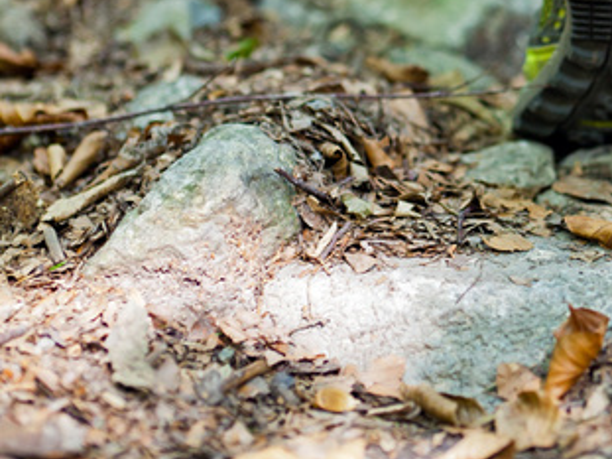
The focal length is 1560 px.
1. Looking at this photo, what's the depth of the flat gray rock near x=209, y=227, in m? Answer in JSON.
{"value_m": 0.701}
